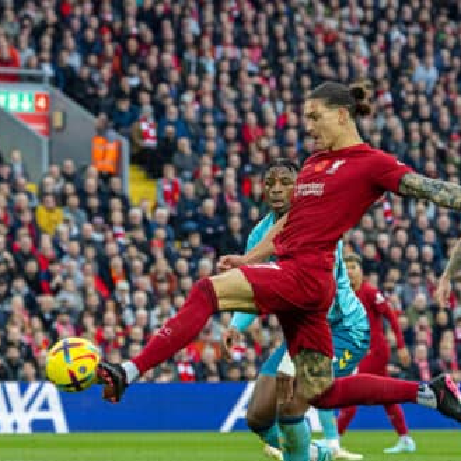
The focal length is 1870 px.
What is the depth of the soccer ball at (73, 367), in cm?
1006.2
